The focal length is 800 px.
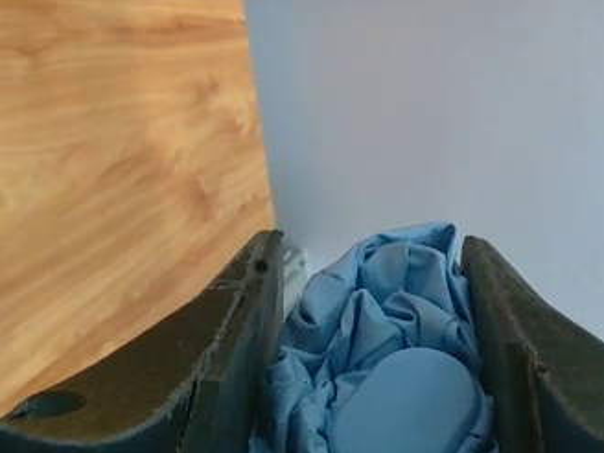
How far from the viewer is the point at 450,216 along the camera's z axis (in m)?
0.84

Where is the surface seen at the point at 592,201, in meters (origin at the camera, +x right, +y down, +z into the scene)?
(0.298, -0.025, 0.793)

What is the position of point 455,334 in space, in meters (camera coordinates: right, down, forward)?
(0.022, 0.015, 0.111)

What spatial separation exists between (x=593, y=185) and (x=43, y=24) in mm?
550

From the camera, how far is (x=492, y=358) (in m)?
0.10

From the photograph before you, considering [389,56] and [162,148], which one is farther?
[389,56]

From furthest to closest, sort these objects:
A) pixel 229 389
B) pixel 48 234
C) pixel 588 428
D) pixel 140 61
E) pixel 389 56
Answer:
pixel 389 56 > pixel 140 61 > pixel 48 234 > pixel 229 389 > pixel 588 428

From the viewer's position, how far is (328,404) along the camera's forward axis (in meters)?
0.11

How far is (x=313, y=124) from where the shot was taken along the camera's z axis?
0.86 m

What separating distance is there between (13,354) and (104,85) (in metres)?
0.19

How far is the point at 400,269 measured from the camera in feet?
0.39

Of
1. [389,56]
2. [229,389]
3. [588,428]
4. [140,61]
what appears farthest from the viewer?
[389,56]

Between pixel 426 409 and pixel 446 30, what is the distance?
0.73m

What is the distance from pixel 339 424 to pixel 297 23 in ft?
2.51

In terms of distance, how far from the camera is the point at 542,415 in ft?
0.25

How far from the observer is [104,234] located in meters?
0.54

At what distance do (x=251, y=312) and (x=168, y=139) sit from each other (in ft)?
1.77

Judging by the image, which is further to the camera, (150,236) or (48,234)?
(150,236)

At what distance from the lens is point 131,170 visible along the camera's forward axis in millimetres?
580

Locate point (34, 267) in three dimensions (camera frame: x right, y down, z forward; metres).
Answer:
(-0.151, 0.022, 0.474)

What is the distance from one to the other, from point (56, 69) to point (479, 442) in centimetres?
45.3

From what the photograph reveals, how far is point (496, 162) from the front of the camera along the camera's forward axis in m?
0.81
